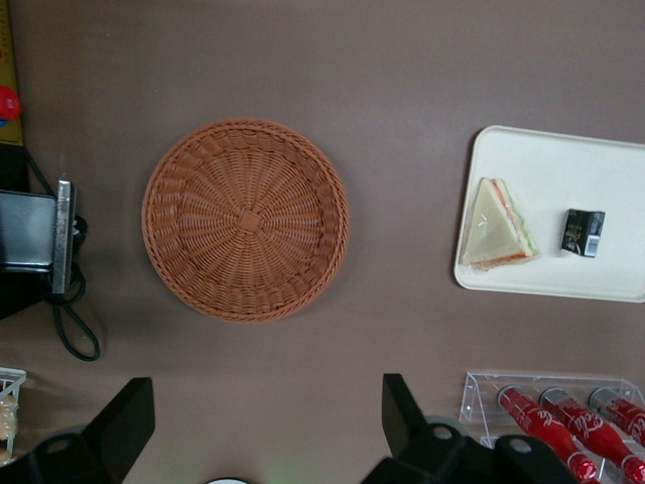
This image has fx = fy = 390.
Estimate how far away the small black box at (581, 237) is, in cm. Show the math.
Real size: about 6.7 cm
Edges: (578, 254), (586, 212)
Size in pixels = sqrt((586 - 578)^2 + (254 - 212)^2) = 43 px
Depth = focal length * real size / size in pixels = 390 * 6.7 / 43 = 60.8 cm
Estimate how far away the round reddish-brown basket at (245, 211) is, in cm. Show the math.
Real size: about 29.2 cm
Edges: (142, 220), (348, 220)
Size in pixels = 348 - 142 = 206 px
Depth = focal length * real size / size in pixels = 390 * 29.2 / 206 = 55.3 cm
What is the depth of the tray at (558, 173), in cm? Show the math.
Real size: about 26.8 cm
Edges: (548, 294), (561, 134)
Size in pixels = sqrt((561 - 548)^2 + (294 - 134)^2) = 161 px
Depth = focal length * real size / size in pixels = 390 * 26.8 / 161 = 64.9 cm
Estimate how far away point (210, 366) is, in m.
0.65
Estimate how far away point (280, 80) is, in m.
0.58
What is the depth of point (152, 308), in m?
0.62
